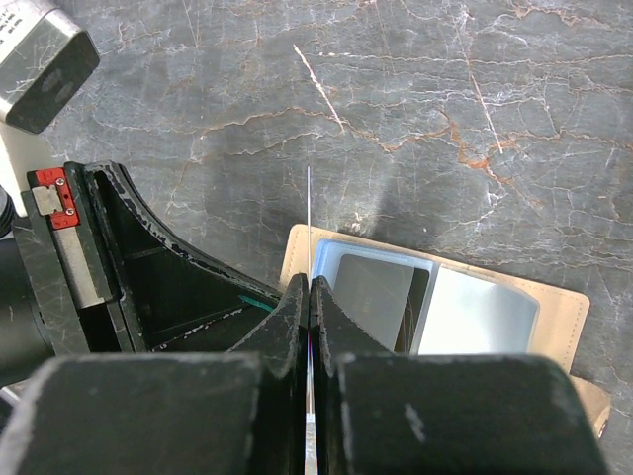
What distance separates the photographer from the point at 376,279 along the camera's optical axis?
0.223 meters

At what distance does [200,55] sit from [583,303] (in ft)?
0.921

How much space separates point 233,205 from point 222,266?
0.298ft

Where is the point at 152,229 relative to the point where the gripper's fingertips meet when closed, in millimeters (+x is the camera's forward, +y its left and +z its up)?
(2, 61, 21)

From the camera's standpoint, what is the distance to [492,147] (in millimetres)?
209

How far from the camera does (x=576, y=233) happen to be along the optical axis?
19.5 centimetres

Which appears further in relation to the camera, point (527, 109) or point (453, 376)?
point (527, 109)

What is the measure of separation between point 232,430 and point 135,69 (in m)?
0.324

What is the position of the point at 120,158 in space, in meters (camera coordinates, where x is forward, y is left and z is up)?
(0.294, 0.149, 0.061)

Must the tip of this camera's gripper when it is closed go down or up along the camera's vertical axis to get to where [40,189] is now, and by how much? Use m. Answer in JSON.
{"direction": "up", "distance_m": 0.034}

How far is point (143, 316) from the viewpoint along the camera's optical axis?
6.27 inches

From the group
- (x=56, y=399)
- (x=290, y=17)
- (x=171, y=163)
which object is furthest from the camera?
(x=171, y=163)

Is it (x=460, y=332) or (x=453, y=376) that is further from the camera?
(x=460, y=332)

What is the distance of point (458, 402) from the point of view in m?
0.032

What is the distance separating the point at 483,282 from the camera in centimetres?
20.8

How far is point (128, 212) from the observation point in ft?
0.489

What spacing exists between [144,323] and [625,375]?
0.742 feet

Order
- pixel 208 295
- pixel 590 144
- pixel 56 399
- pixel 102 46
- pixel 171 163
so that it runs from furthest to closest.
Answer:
pixel 102 46 > pixel 171 163 > pixel 590 144 > pixel 208 295 > pixel 56 399

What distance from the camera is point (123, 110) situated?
11.58 inches

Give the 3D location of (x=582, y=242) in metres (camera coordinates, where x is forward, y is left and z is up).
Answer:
(0.194, -0.135, -0.002)

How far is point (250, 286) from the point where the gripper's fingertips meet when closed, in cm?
4.4

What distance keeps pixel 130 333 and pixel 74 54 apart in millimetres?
105

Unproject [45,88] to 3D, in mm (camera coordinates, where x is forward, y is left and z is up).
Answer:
(137, 97, 54)

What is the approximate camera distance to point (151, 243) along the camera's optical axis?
0.515 feet

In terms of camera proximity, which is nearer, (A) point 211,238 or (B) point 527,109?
(B) point 527,109

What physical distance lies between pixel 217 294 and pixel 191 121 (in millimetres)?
152

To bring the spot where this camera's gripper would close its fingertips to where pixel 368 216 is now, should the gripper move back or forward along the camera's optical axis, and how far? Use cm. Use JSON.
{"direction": "forward", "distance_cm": 8.1}
